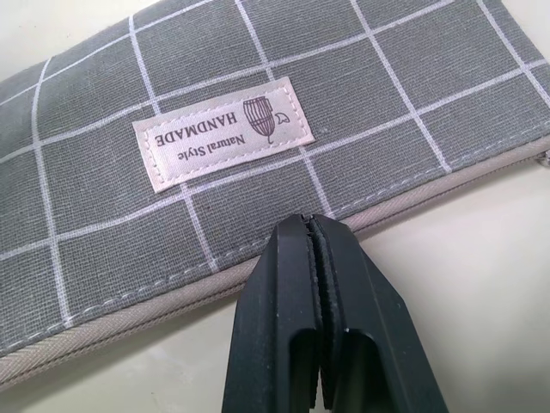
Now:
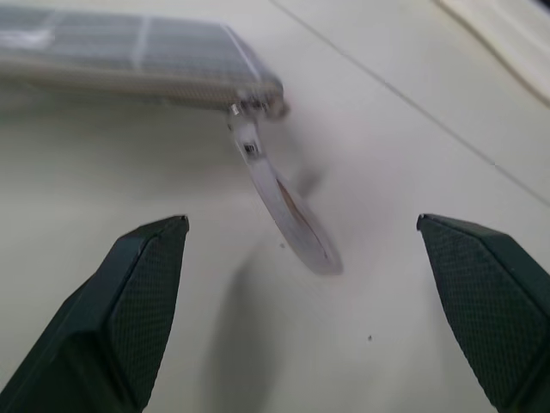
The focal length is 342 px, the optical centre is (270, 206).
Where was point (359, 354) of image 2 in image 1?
out of view
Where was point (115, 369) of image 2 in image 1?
on the gripper
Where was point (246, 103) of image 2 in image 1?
moved
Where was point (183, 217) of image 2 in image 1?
on the gripper
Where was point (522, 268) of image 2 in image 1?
on the gripper
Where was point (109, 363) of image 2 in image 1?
on the gripper
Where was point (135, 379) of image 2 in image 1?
on the gripper
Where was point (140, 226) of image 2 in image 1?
on the gripper
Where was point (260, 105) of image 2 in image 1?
moved
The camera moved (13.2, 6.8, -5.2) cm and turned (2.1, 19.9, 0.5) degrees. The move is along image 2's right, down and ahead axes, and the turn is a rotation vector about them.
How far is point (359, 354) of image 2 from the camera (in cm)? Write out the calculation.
Same point in image 1: out of view, so can't triangulate
Estimated depth ≈ 11.0 cm
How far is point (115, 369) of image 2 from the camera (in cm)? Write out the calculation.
Same point in image 1: it moves with the camera, so can't triangulate
Estimated depth ≈ 5.9 cm
